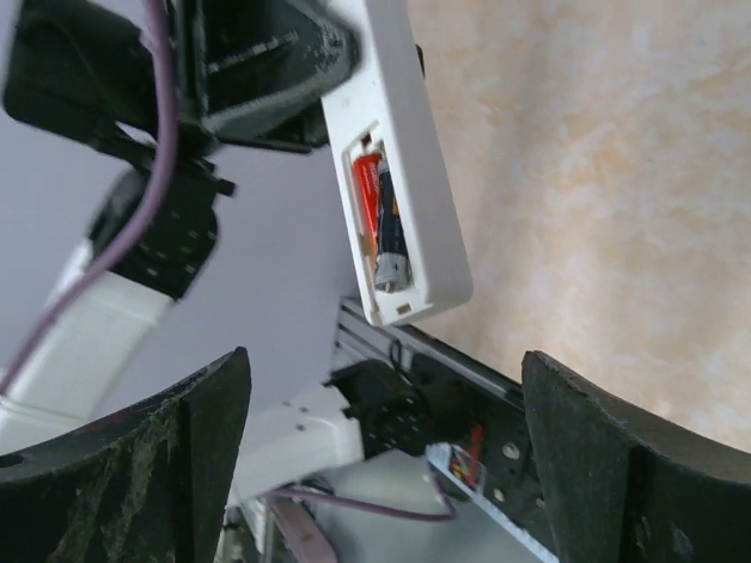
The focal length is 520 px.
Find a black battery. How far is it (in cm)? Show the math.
Location: (391, 239)
Endpoints: (393, 184), (393, 292)
Span in the image = 292 − 184 = 108 px
Physical span ≈ 3.3 cm
Depth = focal length × physical span ÷ span in the image = 520 × 3.3 ÷ 108 = 15.9 cm
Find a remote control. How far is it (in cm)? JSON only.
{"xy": [407, 144], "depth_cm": 15.8}
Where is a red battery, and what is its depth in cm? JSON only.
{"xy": [367, 197], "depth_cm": 16.9}
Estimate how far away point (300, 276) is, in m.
0.757
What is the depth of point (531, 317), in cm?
48.8
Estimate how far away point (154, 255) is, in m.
0.302
